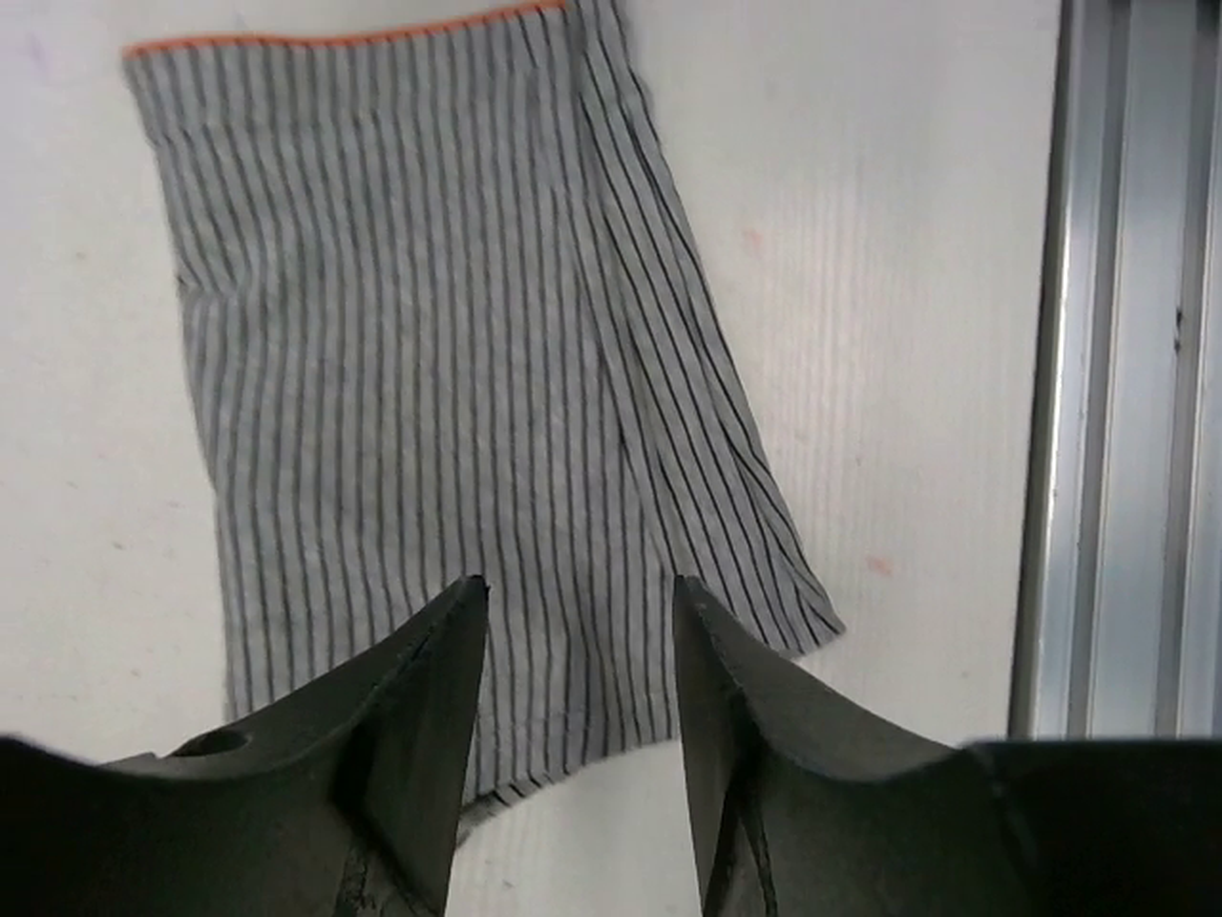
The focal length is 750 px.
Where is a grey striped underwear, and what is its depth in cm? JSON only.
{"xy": [461, 367], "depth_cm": 24.7}
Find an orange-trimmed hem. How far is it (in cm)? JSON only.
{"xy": [138, 48], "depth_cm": 25.4}
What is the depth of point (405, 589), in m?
0.24
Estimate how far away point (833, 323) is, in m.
0.25
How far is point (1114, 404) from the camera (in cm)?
24.9
